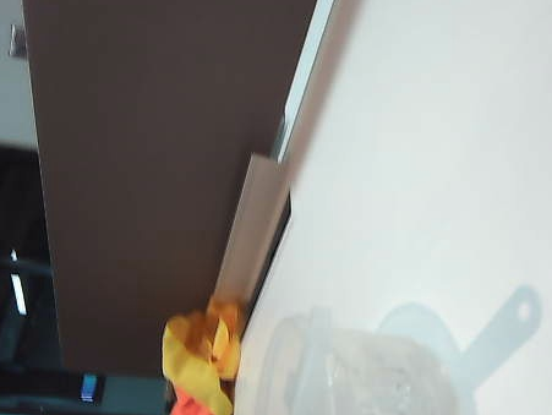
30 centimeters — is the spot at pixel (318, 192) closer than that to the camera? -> no
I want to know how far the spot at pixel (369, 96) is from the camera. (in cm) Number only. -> 47.3
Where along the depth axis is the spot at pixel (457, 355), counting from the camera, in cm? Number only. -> 27.9
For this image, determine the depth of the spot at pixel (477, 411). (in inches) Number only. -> 10.1
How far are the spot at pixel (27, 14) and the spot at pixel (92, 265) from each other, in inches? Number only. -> 18.2
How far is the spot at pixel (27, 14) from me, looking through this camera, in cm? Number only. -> 62.7
